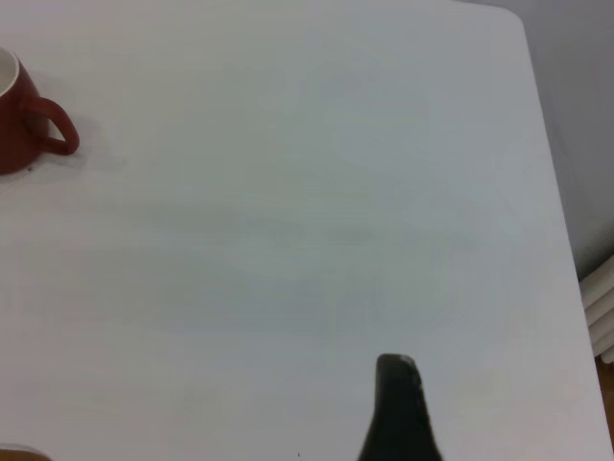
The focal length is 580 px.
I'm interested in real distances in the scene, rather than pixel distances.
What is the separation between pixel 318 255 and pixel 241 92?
8.10 inches

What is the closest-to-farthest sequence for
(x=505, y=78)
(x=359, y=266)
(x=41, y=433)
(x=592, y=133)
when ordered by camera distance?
(x=41, y=433), (x=359, y=266), (x=505, y=78), (x=592, y=133)

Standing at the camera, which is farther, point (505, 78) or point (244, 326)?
point (505, 78)

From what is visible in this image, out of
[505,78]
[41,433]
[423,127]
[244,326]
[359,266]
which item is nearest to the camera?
[41,433]

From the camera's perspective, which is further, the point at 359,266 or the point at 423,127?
the point at 423,127

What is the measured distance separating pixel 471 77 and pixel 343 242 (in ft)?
0.884

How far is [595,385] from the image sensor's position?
0.491 meters

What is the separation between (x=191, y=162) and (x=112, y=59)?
0.158m

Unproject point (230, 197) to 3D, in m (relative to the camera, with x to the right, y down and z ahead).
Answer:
(-0.067, -0.036, 0.548)

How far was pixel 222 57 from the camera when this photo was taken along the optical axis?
638 mm

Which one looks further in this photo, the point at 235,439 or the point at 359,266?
the point at 359,266

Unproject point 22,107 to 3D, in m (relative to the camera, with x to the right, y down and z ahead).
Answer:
(-0.228, -0.105, 0.481)

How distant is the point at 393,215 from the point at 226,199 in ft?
0.522

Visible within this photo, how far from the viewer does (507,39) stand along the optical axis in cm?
69.8

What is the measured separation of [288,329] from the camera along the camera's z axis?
489 millimetres

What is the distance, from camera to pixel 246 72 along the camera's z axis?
63.0 cm

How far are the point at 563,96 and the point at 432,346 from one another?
20.43 inches

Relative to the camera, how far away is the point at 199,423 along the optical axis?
0.444 metres

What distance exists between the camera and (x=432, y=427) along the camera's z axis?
0.457 meters

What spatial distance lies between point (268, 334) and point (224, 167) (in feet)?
0.574

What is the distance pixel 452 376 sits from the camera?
48.3 cm

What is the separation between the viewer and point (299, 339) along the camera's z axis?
0.485 metres

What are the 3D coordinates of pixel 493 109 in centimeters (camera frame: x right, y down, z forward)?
(20.9, -13.8, 63.9)
